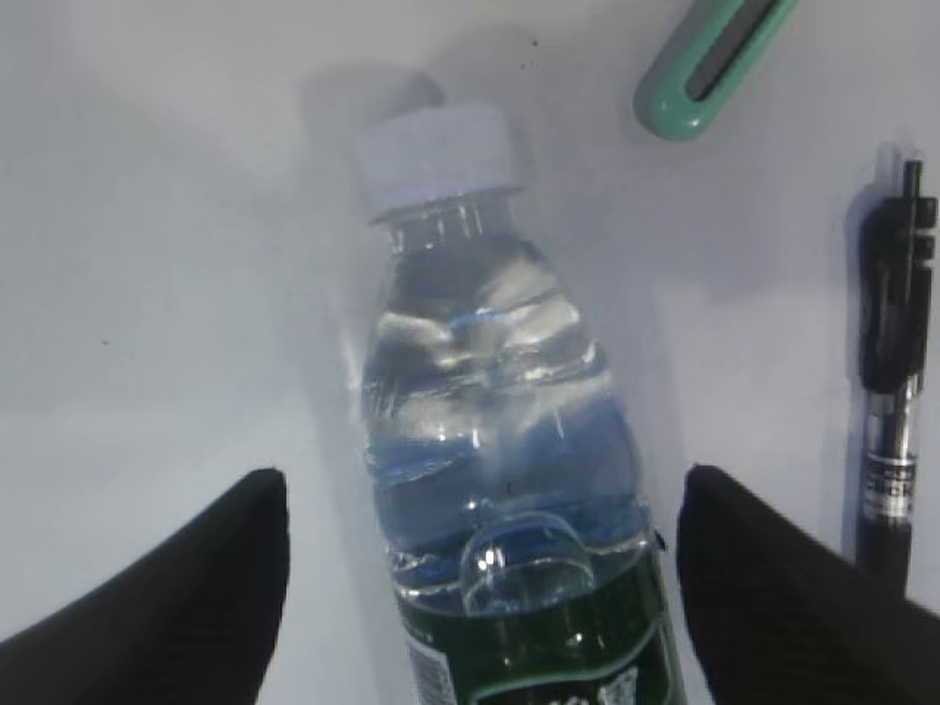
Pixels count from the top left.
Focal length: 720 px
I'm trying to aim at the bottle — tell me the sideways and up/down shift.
0.3cm to the right / 0.1cm up
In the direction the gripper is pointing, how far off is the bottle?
roughly 1.8cm
